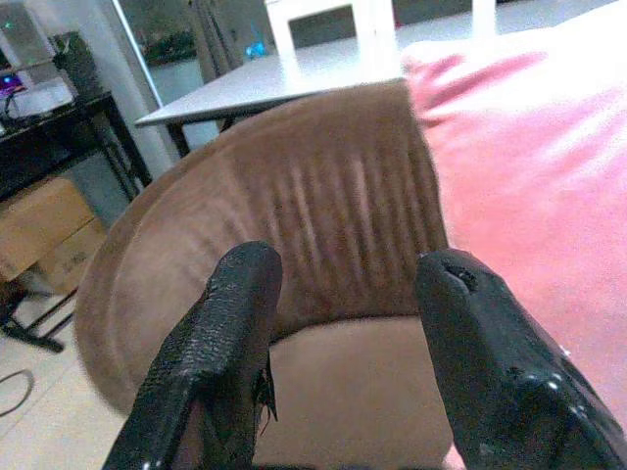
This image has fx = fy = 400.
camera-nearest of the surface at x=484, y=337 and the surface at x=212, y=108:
The surface at x=484, y=337
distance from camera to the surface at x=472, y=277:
0.079 m
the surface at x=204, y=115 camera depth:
0.917 m
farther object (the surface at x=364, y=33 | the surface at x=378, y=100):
The surface at x=364, y=33
